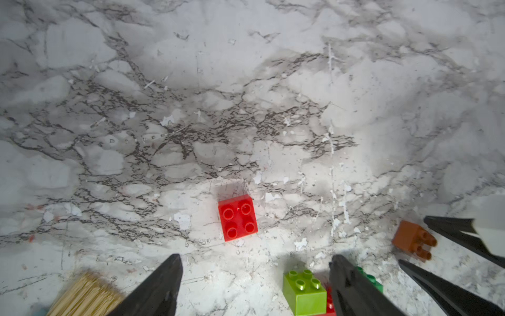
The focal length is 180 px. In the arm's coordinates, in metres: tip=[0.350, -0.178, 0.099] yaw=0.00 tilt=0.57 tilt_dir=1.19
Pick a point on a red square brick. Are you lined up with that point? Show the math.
Red square brick: at (237, 218)
Where the gripper would land: (237, 225)
Offset right in the picture ≈ 0.000 m
Offset up in the picture ≈ 0.005 m
Picture right, in the arm's axes = (cos(yaw), sin(yaw)) = (cos(0.00), sin(0.00)) = (1.000, 0.000)
Picture up, in the arm's axes = (-sin(yaw), cos(yaw)) = (0.000, 1.000)
Move = offset right * picture right + offset up * picture up = 0.000 * (1.000, 0.000) + 0.005 * (0.000, 1.000) = (0.000, 0.005) m
New position = tip + move = (0.350, -0.178) + (0.000, 0.005) = (0.350, -0.173) m
Length of the move = sqrt(0.000^2 + 0.005^2) = 0.005 m
Lined up (within 0.02 m)? 0.005 < 0.02, so yes
